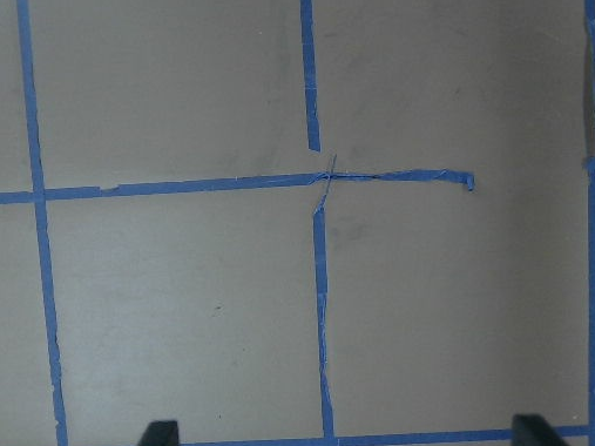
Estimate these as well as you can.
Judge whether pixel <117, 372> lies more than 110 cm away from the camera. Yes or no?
no
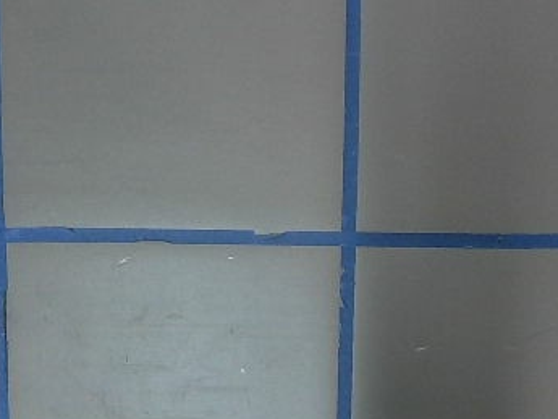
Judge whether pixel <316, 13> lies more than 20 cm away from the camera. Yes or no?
yes
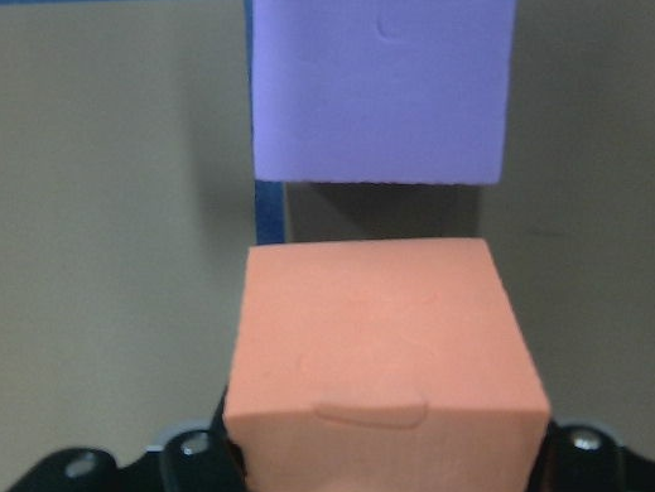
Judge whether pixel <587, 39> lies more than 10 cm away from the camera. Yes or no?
yes
